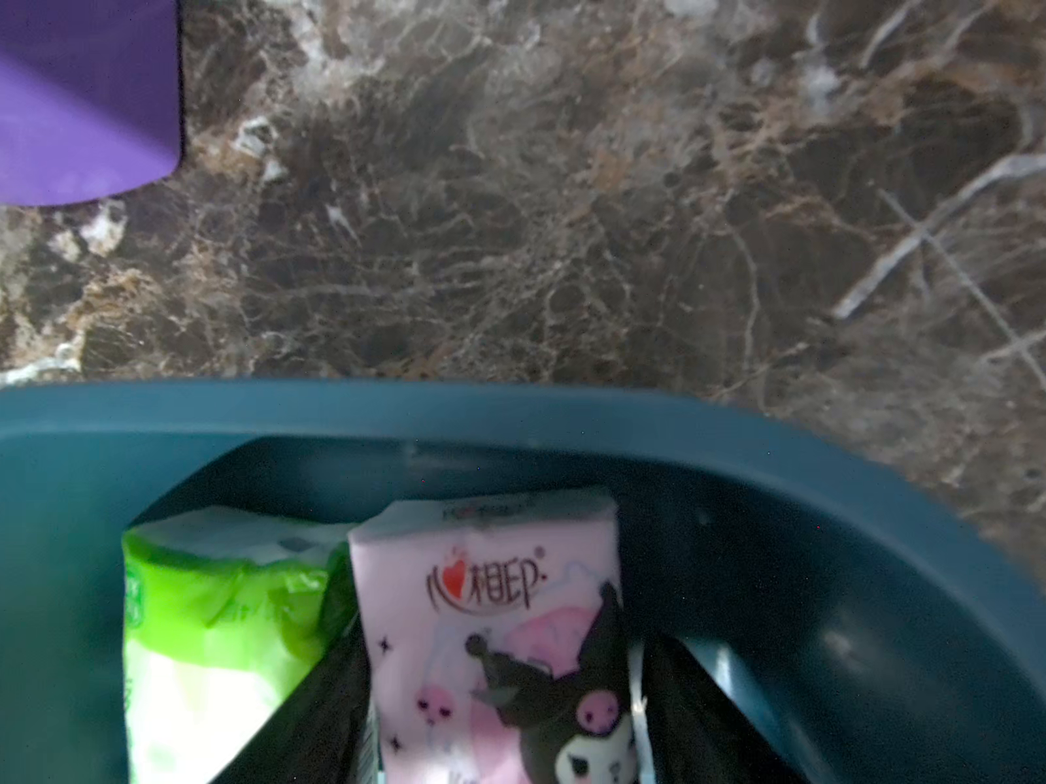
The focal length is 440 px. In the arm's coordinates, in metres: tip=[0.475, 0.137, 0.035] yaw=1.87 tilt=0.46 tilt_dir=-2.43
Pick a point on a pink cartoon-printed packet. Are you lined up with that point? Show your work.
Pink cartoon-printed packet: pixel (492, 645)
Where the gripper would land: (504, 652)
Error right in the picture ≈ 0.003 m
Error up in the picture ≈ 0.015 m
Picture right, in the arm's axes = (cos(yaw), sin(yaw)) = (cos(1.87), sin(1.87)) = (-0.295, 0.956)
Picture up, in the arm's axes = (-sin(yaw), cos(yaw)) = (-0.956, -0.295)
Move = error right × picture right + error up × picture up = 0.003 × (-0.295, 0.956) + 0.015 × (-0.956, -0.295) = (-0.015, -0.002) m
Goal = tip + move = (0.475, 0.137) + (-0.015, -0.002) = (0.460, 0.135) m
Distance to move = √((-0.015)² + (-0.002)²) = 0.015 m
Lined up (within 0.02 m)? 0.015 < 0.02, so yes
